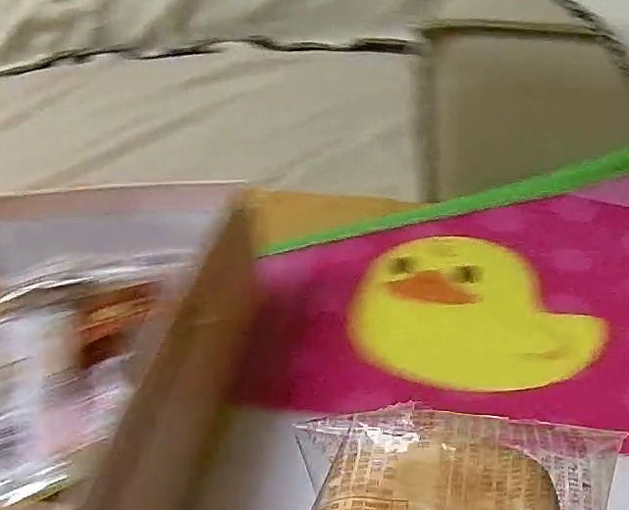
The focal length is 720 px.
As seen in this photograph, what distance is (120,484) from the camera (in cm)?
21.8

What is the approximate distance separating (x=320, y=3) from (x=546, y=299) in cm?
76.2

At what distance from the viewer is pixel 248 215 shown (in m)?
0.350

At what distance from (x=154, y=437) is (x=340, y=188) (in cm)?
41.1

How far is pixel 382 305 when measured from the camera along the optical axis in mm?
359

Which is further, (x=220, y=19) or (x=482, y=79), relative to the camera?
(x=220, y=19)

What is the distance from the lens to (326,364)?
1.073 ft

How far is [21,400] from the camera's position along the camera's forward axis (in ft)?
0.888

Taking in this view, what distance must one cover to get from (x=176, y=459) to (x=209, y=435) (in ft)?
0.116

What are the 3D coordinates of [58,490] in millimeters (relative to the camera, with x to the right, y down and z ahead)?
(-89, 75, 230)

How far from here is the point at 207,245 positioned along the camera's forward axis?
30.2 cm

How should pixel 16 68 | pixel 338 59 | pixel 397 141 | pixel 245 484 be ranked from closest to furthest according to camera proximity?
pixel 245 484, pixel 397 141, pixel 338 59, pixel 16 68

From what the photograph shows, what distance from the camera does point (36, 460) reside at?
0.242m

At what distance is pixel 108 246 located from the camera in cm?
38.1

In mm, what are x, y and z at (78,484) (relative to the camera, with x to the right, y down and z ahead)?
(-72, 64, 201)

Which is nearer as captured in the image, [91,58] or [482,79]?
[482,79]

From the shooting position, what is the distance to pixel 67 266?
1.269ft

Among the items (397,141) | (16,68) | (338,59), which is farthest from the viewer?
(16,68)

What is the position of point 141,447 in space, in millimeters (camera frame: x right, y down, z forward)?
(-59, 62, 236)

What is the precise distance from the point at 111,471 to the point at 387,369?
0.472 ft

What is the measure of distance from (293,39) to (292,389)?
2.654 ft

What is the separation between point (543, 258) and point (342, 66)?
1.935 ft

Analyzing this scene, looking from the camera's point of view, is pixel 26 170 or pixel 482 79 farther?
pixel 26 170
